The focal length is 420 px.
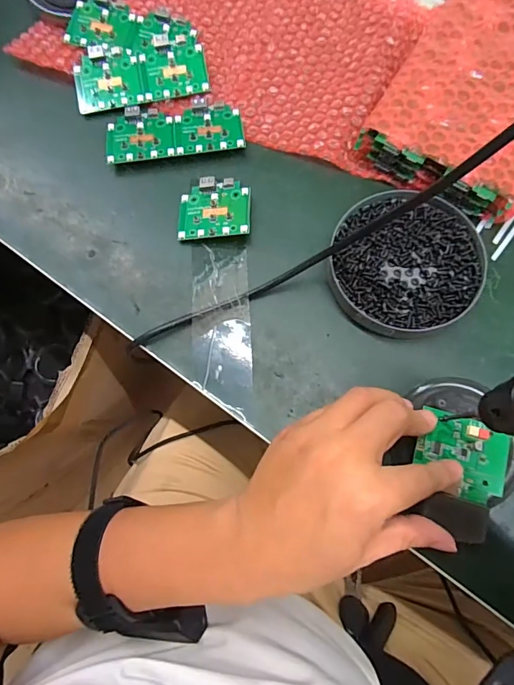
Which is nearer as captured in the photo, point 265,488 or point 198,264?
point 265,488

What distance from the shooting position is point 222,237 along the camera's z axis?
1.114 feet

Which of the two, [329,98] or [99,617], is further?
[329,98]

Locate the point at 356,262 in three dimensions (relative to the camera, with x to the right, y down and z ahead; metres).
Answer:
(0.074, -0.060, 0.314)

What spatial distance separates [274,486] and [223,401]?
82 mm

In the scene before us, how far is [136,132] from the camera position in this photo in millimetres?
364

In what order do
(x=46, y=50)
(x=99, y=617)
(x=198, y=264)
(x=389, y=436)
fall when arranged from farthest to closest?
(x=46, y=50)
(x=198, y=264)
(x=99, y=617)
(x=389, y=436)

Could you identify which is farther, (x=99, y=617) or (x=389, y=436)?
(x=99, y=617)

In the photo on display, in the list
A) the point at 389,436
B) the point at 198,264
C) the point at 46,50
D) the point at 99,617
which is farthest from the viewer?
the point at 46,50

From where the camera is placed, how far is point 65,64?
1.236 feet

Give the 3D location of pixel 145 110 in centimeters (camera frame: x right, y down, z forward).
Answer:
(-9.9, -20.5, 37.0)

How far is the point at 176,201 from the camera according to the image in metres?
0.355

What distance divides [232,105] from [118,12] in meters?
0.146

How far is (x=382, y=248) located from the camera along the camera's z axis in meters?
0.320

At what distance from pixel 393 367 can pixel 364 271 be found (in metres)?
0.075

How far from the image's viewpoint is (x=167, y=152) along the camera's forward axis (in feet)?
1.162

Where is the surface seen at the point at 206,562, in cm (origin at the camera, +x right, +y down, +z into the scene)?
(-3.0, 13.1, 25.0)

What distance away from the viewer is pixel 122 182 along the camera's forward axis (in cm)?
36.6

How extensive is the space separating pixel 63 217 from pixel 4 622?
30.5 centimetres

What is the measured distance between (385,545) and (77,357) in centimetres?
33.1

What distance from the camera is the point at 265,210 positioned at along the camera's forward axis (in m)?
0.352

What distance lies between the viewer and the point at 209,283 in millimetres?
331

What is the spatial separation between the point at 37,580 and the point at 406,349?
12.32 inches
